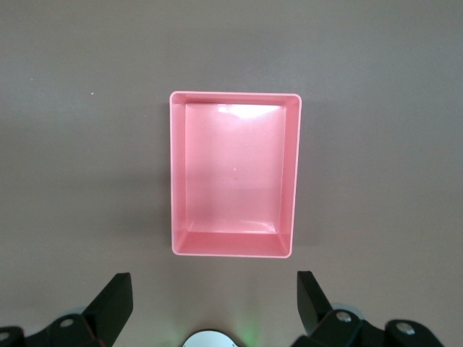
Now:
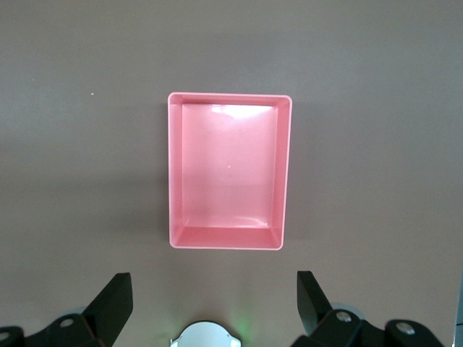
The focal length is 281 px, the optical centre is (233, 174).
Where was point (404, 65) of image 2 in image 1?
[422, 61]
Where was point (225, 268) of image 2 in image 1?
[230, 275]
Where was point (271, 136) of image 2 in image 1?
[279, 137]
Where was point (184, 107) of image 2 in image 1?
[187, 107]
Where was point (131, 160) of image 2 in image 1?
[132, 162]
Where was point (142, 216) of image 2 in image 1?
[144, 220]
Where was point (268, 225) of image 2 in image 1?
[275, 231]
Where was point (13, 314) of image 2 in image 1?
[12, 320]
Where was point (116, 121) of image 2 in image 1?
[117, 121]
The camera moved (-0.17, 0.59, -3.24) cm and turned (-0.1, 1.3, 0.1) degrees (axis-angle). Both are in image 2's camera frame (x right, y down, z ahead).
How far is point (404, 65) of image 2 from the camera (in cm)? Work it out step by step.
Same point in image 1: (422, 61)
Lens distortion: small
Without the rotation = (422, 61) rotated by (0.1, -1.3, -0.1) degrees = (413, 62)
Disparity in x = 413 - 404 = 9 px, too small to triangulate
Estimated depth ≈ 62.1 cm
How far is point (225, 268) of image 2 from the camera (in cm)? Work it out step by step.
Same point in image 1: (230, 275)
Lens distortion: small
Without the rotation = (230, 275) rotated by (0.1, -1.3, -0.1) degrees = (224, 275)
Disparity in y = 275 - 268 = 7 px, too small to triangulate
Estimated depth ≈ 71.2 cm
